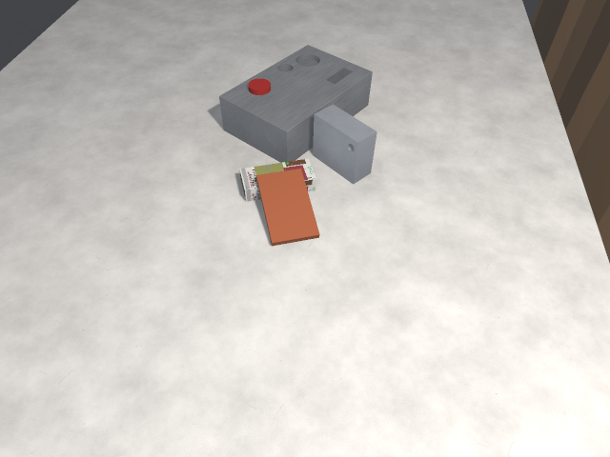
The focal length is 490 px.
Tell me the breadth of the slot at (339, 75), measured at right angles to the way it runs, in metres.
0.019 metres
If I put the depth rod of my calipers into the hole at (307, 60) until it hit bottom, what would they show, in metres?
0.010 metres
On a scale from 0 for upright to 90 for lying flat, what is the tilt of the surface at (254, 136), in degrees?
0 degrees
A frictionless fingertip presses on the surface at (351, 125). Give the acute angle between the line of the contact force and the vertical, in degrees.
0 degrees
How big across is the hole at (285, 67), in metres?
0.026 metres
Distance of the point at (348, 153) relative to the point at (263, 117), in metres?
0.139 metres
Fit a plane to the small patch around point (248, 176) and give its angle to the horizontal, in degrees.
1 degree
